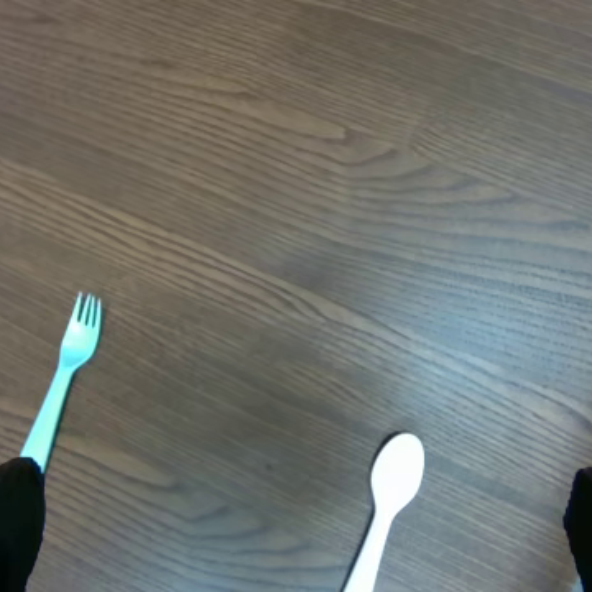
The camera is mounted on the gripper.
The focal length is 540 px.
### Horizontally speaking, is the spoon right of the tool tip?
Yes

### How far forward until the jaws are level with the spoon? Roughly is fine.
Roughly 20 cm

### How far is the fork beyond where the jaws currently end, along the gripper axis? Roughly is fine.
Roughly 27 cm

